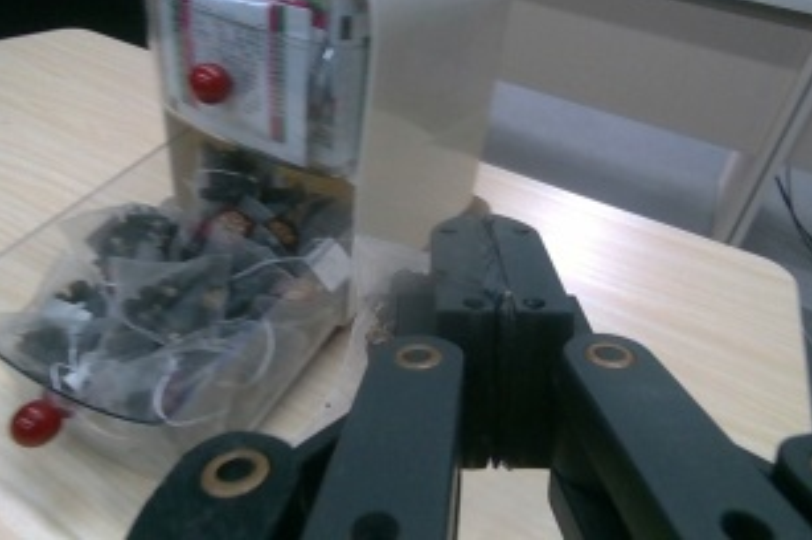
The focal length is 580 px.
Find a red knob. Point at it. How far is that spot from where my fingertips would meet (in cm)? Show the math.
Where the fingertips would meet: pixel (470, 255), depth ≈ 11.2 cm
Red knob: pixel (35, 422), depth ≈ 21.5 cm
Forward = object depth − fingertip depth = 21.5 − 11.2 = 10.3 cm
Right of the fingertips ≈ -15.5 cm
Down from the fingertips ≈ 6.9 cm
Total distance = √(forward² + right² + down²) = √(10.3² + (-15.5)² + 6.9²) = 19.8 cm
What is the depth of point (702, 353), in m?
0.35
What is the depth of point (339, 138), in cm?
25.4
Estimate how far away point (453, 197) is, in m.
0.38
